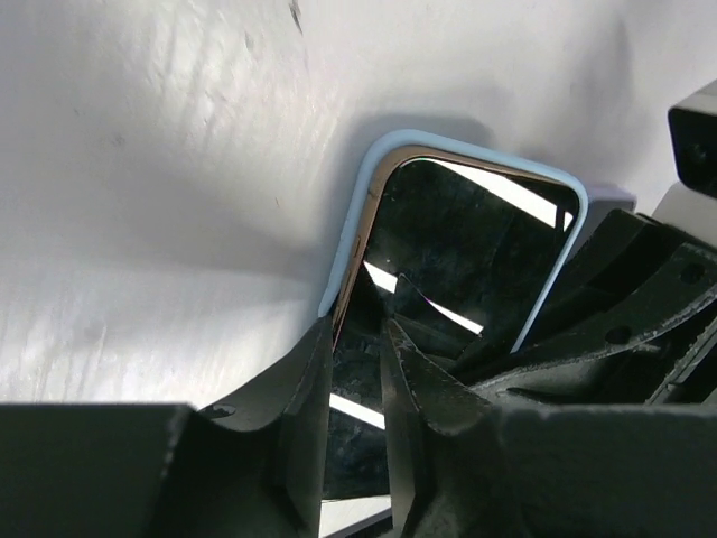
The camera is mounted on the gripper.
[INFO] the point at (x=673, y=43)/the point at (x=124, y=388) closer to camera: the point at (x=124, y=388)
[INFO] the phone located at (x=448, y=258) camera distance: 15.7 cm
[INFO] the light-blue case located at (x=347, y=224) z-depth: 15.1 cm
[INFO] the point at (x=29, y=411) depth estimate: 3.5 cm
